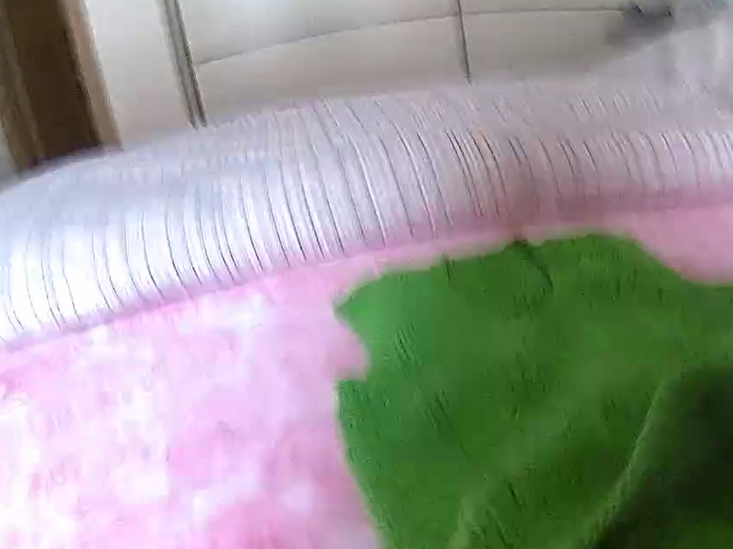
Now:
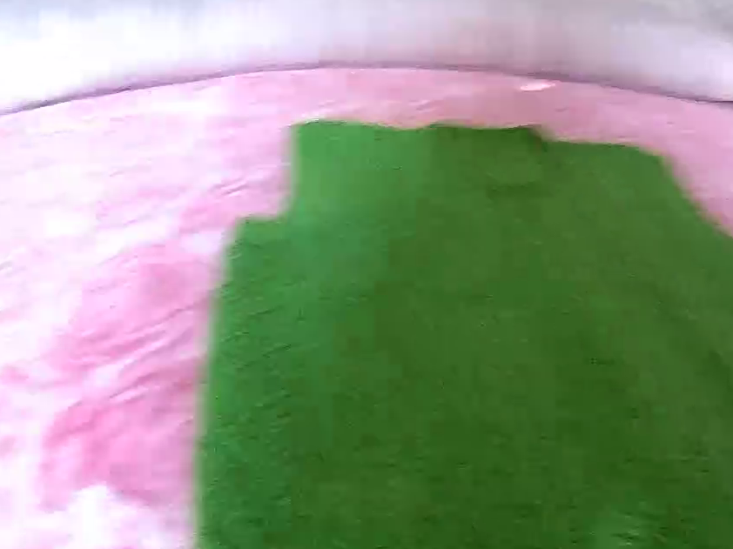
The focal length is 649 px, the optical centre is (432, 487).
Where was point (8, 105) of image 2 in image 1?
[49, 330]
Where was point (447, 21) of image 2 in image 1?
[476, 176]
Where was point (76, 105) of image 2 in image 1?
[120, 324]
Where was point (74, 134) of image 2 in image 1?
[127, 362]
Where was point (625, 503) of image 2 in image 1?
out of view
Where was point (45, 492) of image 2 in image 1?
out of view
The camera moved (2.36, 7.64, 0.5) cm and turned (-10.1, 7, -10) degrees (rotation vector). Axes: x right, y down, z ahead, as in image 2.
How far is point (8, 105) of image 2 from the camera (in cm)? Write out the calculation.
In image 1: (49, 330)
Lens distortion: too large to triangulate
Estimated depth: about 53.3 cm
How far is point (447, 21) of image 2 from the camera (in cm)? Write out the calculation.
In image 1: (476, 176)
Lens distortion: too large to triangulate
Estimated depth: about 59.2 cm
